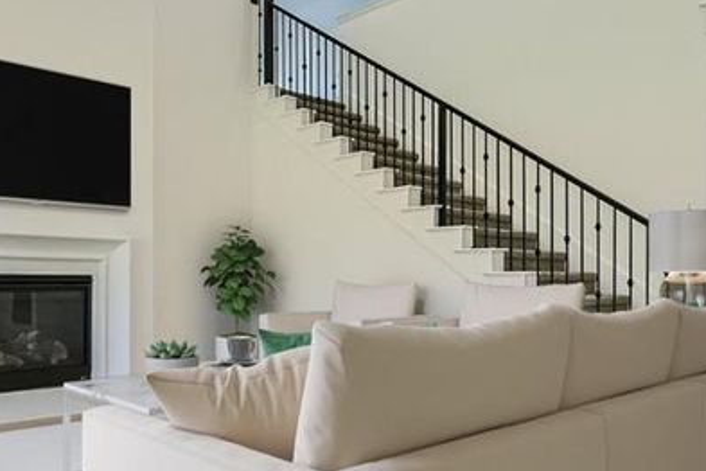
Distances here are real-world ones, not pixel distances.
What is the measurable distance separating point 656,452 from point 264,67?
5220 millimetres

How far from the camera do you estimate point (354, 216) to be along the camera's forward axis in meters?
5.72

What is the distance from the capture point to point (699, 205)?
547cm

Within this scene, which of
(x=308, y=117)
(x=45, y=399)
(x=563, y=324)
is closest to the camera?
(x=563, y=324)

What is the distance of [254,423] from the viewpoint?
54.1 inches

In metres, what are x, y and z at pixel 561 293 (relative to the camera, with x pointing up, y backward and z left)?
(-0.37, -4.43, -1.20)

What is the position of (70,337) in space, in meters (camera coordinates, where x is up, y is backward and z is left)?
(-0.73, -4.62, 2.03)

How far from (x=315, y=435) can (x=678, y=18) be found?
534 centimetres

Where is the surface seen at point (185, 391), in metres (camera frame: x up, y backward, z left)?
(-0.32, -1.35, 0.35)

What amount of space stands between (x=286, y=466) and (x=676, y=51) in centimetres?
533

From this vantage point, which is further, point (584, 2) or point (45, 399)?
point (584, 2)

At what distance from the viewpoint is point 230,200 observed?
6.15m

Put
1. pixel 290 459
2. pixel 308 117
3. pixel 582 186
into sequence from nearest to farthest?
pixel 290 459 < pixel 582 186 < pixel 308 117

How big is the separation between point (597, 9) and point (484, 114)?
1178mm

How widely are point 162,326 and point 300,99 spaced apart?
8.18 feet

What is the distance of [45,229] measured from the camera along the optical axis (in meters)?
4.45

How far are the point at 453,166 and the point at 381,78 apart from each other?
1.40 metres

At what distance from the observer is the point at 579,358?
1.80 meters

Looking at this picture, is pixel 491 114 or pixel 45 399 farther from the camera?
pixel 491 114

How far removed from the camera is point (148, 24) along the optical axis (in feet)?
17.1

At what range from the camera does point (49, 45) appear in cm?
458

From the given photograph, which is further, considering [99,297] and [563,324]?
[99,297]

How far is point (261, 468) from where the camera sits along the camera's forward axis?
117 cm
